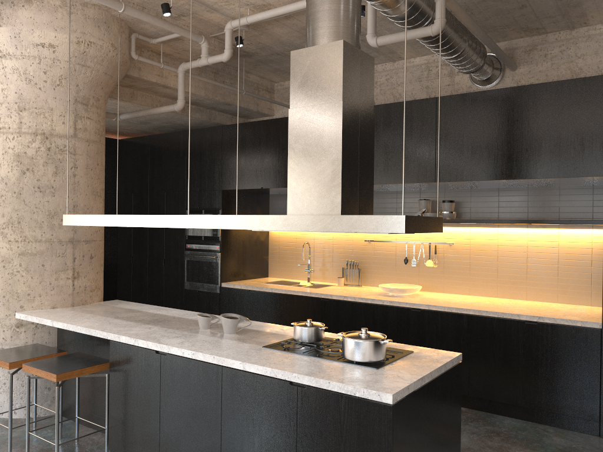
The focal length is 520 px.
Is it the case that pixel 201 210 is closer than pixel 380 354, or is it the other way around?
pixel 380 354

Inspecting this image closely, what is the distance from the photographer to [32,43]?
4430 millimetres

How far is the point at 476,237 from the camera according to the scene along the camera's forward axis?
5.94m

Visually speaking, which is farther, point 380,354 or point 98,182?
point 98,182

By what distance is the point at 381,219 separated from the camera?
2.71 metres

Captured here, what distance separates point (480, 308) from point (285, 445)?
2.94 metres

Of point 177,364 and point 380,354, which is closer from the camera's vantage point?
point 380,354

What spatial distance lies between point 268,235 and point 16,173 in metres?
3.75

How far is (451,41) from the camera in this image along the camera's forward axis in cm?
458

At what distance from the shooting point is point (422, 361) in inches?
120

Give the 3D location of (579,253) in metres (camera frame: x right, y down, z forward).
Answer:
(2.84, 0.29, 5.34)

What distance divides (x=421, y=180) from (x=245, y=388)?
3.08 metres

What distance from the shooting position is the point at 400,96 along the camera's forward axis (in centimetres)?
650

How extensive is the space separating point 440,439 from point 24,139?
4099mm

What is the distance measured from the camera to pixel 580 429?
4.44m

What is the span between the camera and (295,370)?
9.23ft

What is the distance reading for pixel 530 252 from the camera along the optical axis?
5.61 m

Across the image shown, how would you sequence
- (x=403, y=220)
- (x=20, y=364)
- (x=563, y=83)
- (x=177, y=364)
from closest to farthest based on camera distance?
(x=403, y=220), (x=177, y=364), (x=20, y=364), (x=563, y=83)

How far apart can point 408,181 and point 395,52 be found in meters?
1.82

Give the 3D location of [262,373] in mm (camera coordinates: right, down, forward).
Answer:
(-216, 814, 2883)

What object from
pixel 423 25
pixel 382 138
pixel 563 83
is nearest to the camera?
pixel 423 25

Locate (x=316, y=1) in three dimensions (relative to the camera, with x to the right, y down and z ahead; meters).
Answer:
(0.09, -1.32, 3.07)

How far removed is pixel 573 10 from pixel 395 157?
213cm
